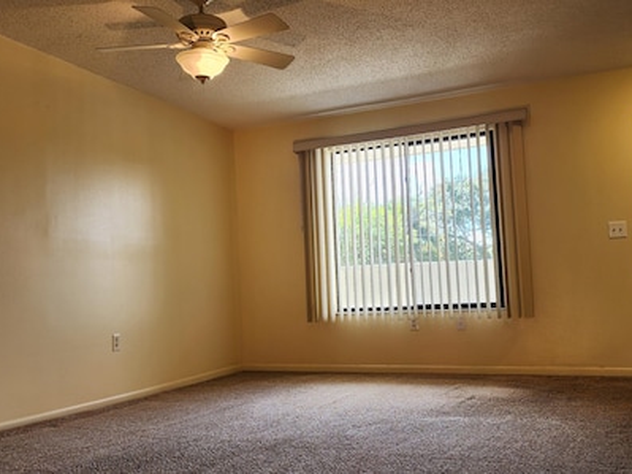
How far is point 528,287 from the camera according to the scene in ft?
15.5

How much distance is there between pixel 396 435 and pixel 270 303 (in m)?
2.83

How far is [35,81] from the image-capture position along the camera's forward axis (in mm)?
3840

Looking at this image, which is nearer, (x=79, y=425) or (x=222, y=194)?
(x=79, y=425)

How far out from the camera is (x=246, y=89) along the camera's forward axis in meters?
4.71

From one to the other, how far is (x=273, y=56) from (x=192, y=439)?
190 cm

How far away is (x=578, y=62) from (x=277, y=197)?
2.61m

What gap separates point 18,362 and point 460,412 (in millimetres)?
2408

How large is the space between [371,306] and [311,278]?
0.56 meters

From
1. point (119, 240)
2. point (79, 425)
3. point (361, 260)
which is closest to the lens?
point (79, 425)

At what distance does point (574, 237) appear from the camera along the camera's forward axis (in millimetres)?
4653

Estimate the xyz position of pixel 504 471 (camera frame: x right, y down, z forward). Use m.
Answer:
(0.67, 0.83, 2.29)

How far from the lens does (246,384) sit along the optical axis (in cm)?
477

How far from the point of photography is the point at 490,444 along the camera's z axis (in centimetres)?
268

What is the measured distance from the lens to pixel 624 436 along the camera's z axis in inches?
108

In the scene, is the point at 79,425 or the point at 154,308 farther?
the point at 154,308

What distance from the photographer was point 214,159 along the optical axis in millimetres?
5558

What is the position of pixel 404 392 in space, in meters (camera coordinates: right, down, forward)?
(0.57, 0.99, 4.12)

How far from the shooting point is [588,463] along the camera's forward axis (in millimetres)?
2356

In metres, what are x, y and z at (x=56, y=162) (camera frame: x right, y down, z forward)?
(-1.58, -0.45, 3.92)

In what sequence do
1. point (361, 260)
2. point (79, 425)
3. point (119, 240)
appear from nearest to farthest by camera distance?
point (79, 425), point (119, 240), point (361, 260)

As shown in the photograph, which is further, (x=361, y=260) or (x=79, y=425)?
(x=361, y=260)

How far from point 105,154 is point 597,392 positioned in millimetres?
3469
